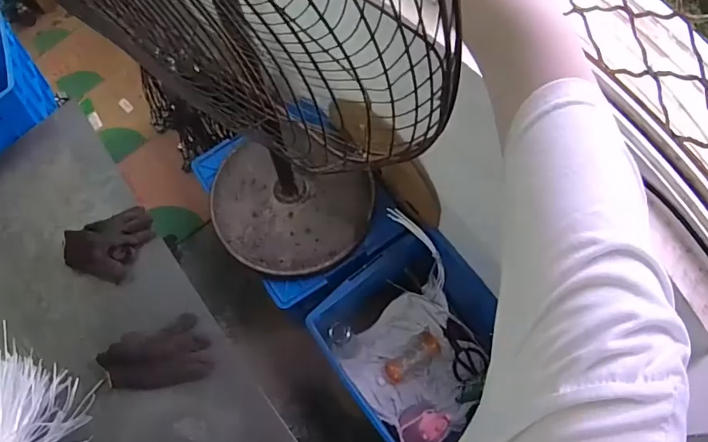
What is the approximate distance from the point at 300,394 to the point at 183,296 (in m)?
0.71

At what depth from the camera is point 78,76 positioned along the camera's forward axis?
1857 mm

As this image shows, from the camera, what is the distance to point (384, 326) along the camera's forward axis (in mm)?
1395

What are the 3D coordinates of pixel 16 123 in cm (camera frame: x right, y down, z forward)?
(-73.0, -21.1, 87.7)

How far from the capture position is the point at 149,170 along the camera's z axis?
1695 mm

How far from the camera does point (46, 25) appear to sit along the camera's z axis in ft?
6.74

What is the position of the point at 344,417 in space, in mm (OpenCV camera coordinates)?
(1, 541, 1297)

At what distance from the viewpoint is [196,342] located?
0.74 metres

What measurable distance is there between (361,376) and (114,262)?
2.672ft

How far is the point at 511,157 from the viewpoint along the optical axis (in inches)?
10.56

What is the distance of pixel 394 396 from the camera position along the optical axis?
1344 millimetres

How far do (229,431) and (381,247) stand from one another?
0.68 meters

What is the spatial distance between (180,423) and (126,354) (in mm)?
143

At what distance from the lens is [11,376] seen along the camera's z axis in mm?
653

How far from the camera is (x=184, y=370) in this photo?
72.4 cm

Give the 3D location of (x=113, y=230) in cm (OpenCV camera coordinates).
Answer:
(-41.5, 2.2, 78.5)
